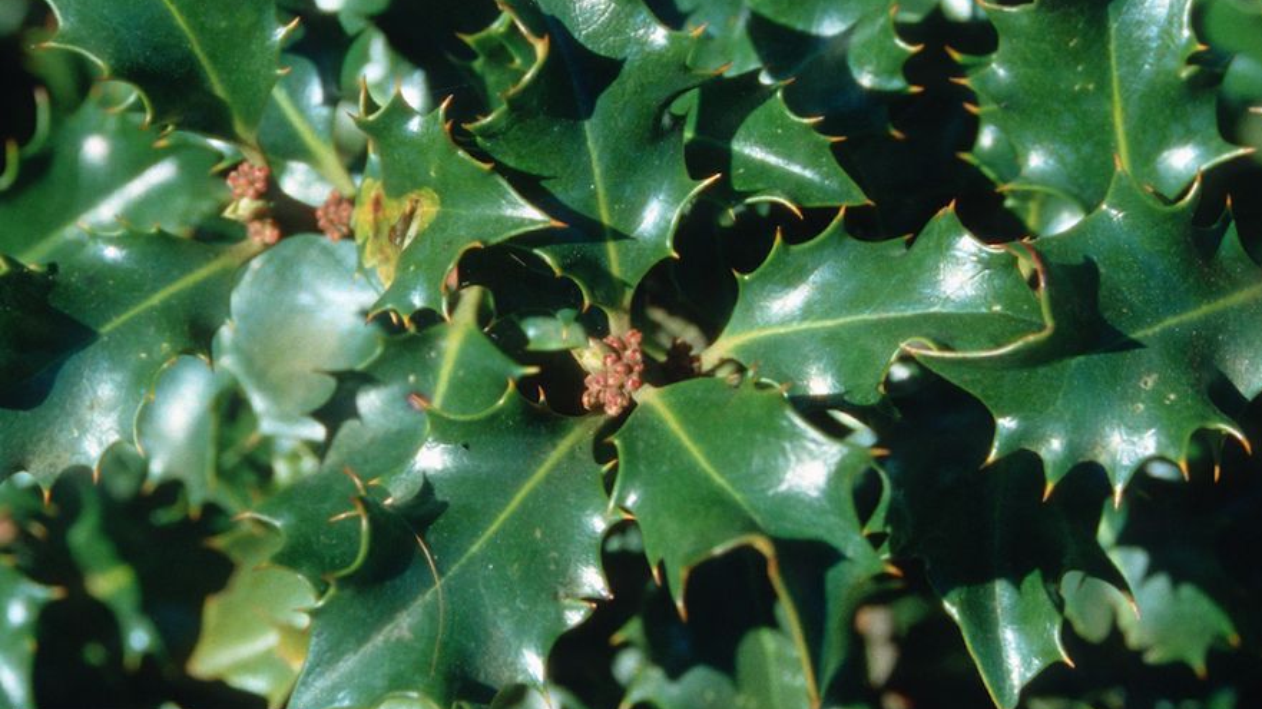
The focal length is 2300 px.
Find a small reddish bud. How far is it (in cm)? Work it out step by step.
Pixel: (615, 375)
Edge pixels: (600, 408), (633, 330)
Apparent size = √((633 - 600)² + (408 - 330)²) = 85 px
Real size ≈ 1.5 cm
Depth = focal length × real size / apparent size = 2300 × 1.5 / 85 = 40.6 cm
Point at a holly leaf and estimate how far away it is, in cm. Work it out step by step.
Pixel: (1129, 340)
Edge pixels: (994, 418), (1256, 267)
Apparent size = √((1256 - 994)² + (418 - 267)²) = 302 px
Real size ≈ 5.1 cm
Depth = focal length × real size / apparent size = 2300 × 5.1 / 302 = 38.8 cm
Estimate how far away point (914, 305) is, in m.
0.399
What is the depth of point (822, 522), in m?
0.382
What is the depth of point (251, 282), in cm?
45.7
